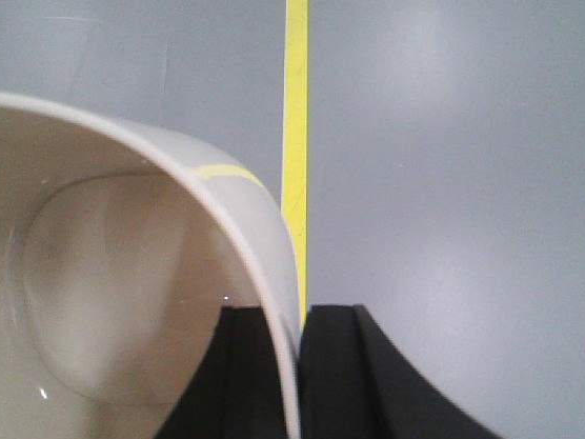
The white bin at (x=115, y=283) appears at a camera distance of 196 millimeters.
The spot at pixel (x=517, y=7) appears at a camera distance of 1288 millimeters.
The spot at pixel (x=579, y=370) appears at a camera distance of 1078 millimeters.
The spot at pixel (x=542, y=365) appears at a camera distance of 1084 millimeters.
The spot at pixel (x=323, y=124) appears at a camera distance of 1227 millimeters.
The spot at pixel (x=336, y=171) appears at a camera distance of 1224 millimeters.
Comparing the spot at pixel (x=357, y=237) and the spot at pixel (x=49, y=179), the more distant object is the spot at pixel (x=357, y=237).
